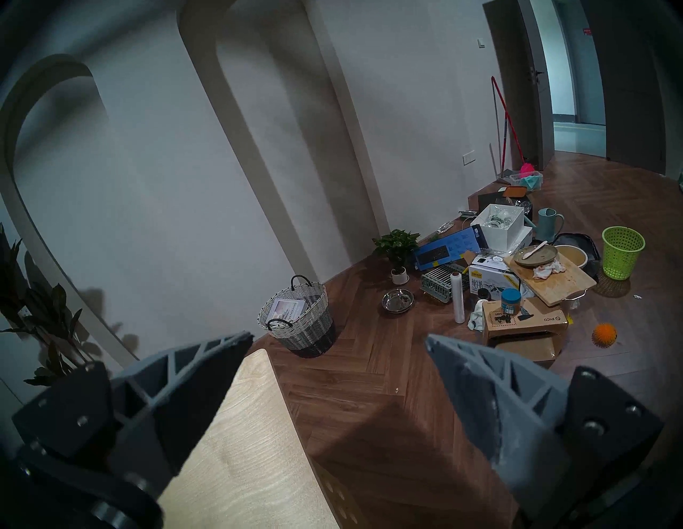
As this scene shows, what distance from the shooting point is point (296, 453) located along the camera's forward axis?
367mm

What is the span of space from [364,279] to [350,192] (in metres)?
0.670

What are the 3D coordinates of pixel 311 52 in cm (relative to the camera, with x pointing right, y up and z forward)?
(-16.8, 135.3, 150.5)

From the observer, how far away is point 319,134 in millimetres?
1719

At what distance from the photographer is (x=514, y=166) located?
2.678m

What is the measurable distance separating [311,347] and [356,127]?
141.2 cm

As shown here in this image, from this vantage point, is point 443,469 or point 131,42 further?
point 131,42

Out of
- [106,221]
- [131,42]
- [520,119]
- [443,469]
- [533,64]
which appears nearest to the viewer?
[443,469]

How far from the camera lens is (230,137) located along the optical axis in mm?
1493

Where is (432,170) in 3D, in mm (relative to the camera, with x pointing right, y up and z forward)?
(751, 735, 1990)

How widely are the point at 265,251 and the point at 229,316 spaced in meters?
0.612

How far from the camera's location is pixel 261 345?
5.715ft

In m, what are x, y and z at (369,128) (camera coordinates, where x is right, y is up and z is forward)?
(0.211, 0.884, 1.648)

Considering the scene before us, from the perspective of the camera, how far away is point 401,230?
2.034 meters

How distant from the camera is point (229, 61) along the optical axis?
1.336 meters

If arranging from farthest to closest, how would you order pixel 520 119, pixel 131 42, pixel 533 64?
pixel 520 119, pixel 533 64, pixel 131 42

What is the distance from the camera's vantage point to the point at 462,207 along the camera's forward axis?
2.282 metres

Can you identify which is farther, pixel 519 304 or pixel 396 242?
pixel 396 242

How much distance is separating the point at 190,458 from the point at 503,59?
3566mm

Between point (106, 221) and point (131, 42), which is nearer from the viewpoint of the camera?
point (131, 42)

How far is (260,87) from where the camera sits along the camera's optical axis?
146.4cm

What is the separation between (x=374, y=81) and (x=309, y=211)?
957mm

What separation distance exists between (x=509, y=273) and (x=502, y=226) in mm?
370
